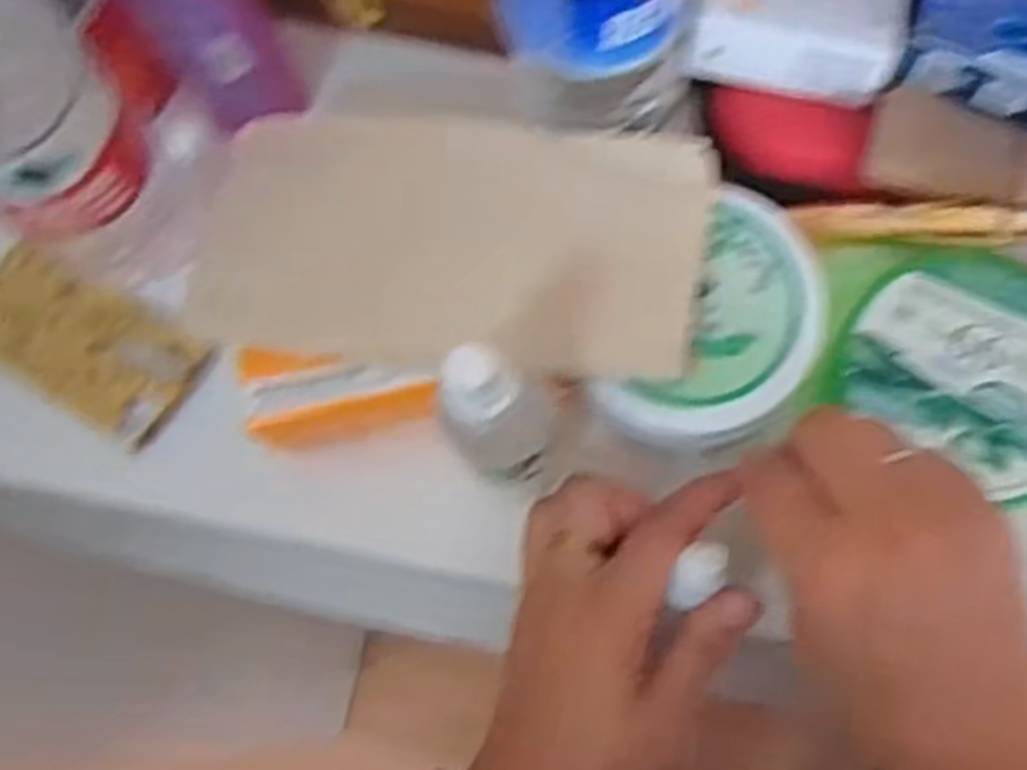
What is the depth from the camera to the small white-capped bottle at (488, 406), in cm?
33.3
